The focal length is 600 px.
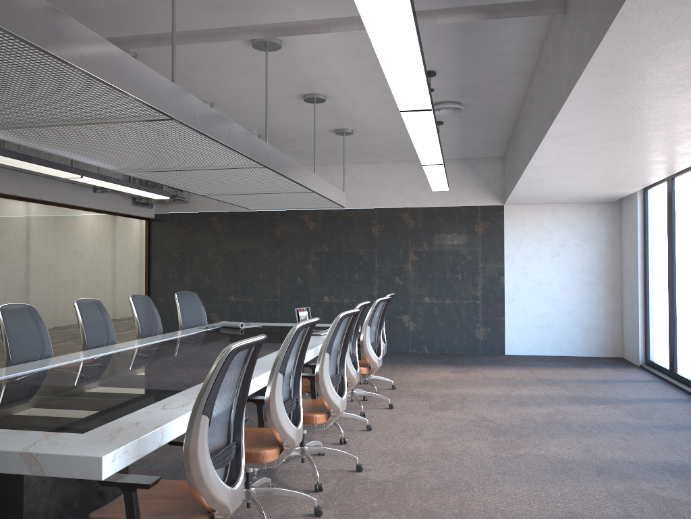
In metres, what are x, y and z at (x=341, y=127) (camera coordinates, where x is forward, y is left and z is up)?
(8.03, 0.06, 1.77)

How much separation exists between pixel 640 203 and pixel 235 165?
6.56 metres

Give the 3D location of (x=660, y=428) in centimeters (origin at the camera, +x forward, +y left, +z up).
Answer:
(542, -286, -152)

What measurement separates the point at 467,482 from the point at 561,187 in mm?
5158

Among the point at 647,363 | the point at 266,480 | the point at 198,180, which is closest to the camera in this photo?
the point at 266,480

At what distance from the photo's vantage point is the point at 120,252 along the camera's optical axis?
10566 mm

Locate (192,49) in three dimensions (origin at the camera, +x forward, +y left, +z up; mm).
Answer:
(5197, 1327, 1820)

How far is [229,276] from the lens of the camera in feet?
36.6

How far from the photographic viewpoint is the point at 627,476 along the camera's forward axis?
4.15 m

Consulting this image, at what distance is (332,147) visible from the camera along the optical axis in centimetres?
935

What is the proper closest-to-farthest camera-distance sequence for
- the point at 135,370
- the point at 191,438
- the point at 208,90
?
the point at 191,438, the point at 135,370, the point at 208,90

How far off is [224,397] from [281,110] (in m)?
5.19

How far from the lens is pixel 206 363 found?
4442mm

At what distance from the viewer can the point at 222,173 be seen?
5422 millimetres

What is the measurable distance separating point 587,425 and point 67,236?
7673 millimetres

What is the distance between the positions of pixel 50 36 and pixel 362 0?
4.06ft

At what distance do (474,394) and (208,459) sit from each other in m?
5.06

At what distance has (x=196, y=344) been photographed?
5590 millimetres

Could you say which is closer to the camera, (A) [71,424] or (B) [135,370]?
(A) [71,424]

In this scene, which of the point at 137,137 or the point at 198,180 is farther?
the point at 198,180

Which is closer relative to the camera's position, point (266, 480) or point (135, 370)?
point (266, 480)

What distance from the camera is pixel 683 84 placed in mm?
3580

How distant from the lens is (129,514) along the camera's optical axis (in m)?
2.27
